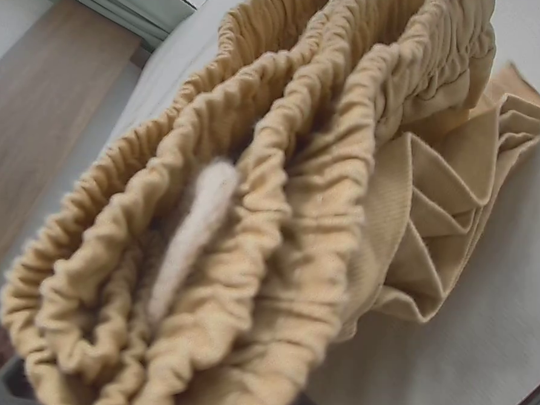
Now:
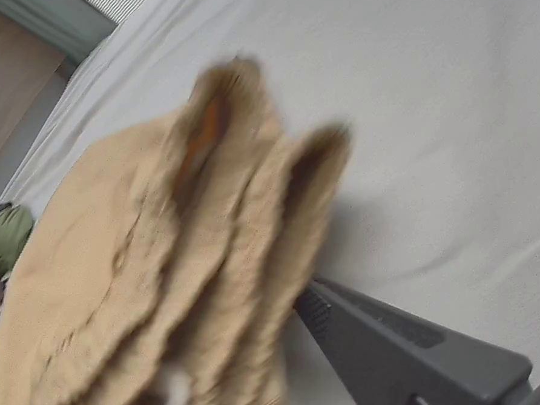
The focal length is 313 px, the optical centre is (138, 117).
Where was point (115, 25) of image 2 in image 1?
[192, 9]
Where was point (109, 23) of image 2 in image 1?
[186, 6]
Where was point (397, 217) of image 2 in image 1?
moved
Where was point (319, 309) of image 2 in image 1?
on the gripper
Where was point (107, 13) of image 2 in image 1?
out of view
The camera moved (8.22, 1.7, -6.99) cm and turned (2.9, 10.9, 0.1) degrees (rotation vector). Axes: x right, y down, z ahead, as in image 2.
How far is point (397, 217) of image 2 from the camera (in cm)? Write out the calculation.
In image 1: it moved, so can't triangulate
Depth by eye ≈ 8.5 cm
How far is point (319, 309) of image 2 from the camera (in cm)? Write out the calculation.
In image 1: it moves with the camera, so can't triangulate
Depth by eye ≈ 7.0 cm
